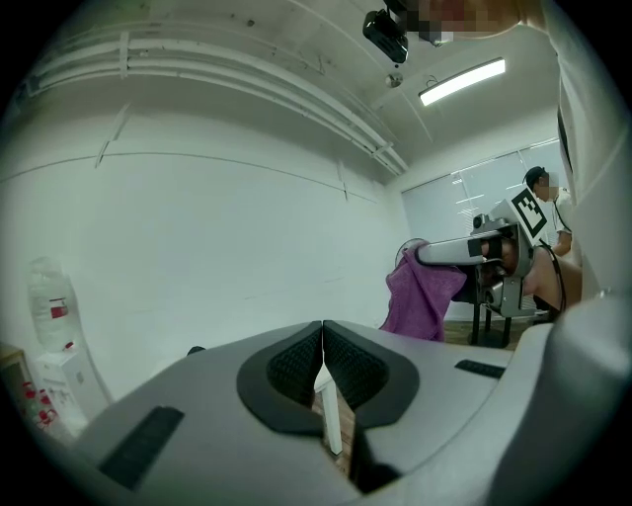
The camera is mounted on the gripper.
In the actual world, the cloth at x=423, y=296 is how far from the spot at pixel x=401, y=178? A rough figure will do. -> Approx. 284 centimeters
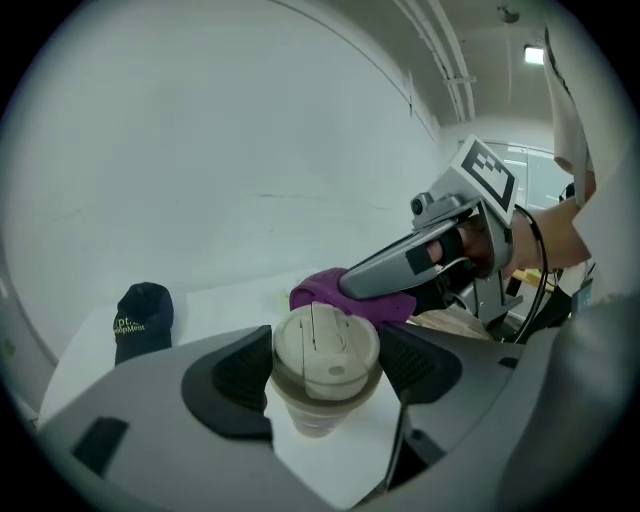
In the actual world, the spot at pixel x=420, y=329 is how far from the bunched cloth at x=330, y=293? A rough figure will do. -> Approx. 7 centimeters
